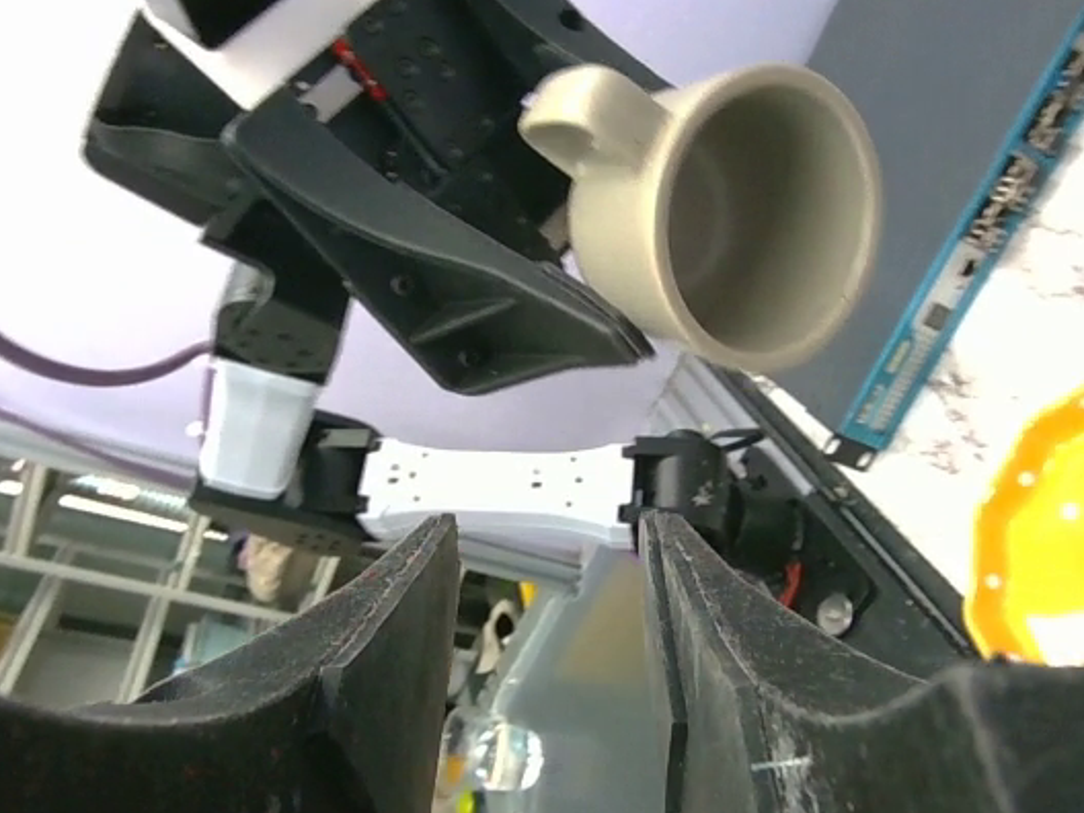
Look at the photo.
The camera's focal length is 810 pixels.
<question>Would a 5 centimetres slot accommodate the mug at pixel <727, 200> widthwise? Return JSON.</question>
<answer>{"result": false}</answer>
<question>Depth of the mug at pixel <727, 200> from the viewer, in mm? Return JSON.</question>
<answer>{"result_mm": 210}</answer>
